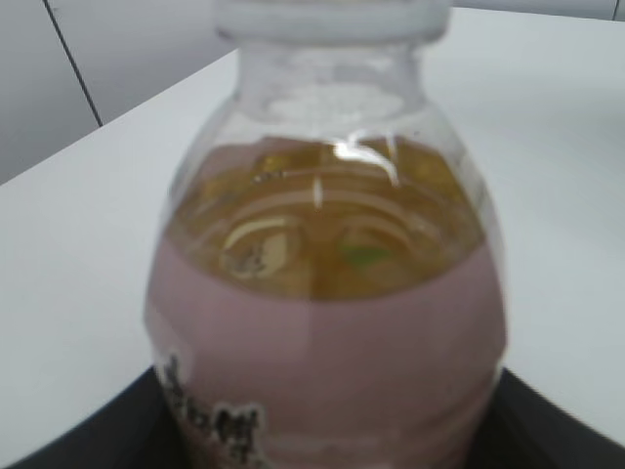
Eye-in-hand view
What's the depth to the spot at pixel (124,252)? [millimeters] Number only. 346
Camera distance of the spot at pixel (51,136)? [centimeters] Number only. 53.1
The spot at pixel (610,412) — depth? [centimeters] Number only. 22.5
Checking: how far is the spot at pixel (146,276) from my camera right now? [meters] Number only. 0.327
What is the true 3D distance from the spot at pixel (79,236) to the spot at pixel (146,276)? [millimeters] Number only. 78
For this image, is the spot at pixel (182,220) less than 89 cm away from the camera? yes
